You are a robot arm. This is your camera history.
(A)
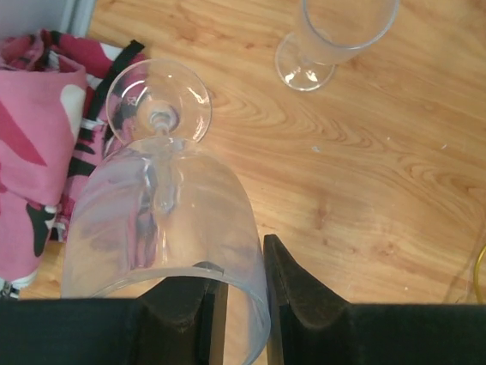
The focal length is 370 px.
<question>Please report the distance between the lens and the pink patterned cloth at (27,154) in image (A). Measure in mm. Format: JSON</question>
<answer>{"value_mm": 348}</answer>
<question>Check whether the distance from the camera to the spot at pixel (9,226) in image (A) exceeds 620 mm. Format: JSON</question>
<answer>{"value": false}</answer>
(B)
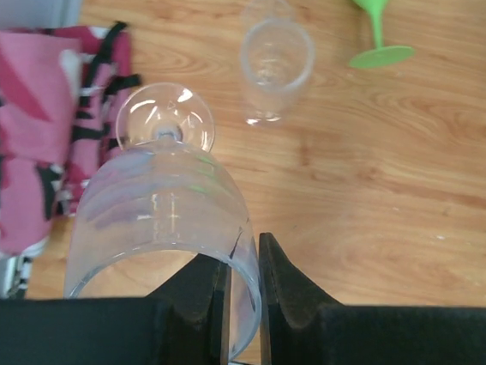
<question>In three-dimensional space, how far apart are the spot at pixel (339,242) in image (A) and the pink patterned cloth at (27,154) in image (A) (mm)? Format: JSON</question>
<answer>{"value_mm": 345}</answer>
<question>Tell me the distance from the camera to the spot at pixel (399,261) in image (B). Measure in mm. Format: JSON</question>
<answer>{"value_mm": 476}</answer>
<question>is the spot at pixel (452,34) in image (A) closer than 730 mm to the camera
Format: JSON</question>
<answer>{"value": true}</answer>
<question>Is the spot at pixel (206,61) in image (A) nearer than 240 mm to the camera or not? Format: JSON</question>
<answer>{"value": false}</answer>
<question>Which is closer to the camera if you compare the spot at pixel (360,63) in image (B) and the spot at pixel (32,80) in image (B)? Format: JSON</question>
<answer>{"value": "spot at pixel (32,80) in image (B)"}</answer>
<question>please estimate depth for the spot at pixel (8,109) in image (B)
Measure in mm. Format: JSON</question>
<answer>{"value_mm": 404}</answer>
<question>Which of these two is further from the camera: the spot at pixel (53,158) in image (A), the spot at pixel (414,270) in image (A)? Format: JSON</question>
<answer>{"value": "spot at pixel (414,270) in image (A)"}</answer>
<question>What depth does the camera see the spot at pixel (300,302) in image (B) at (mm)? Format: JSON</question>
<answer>{"value_mm": 79}</answer>
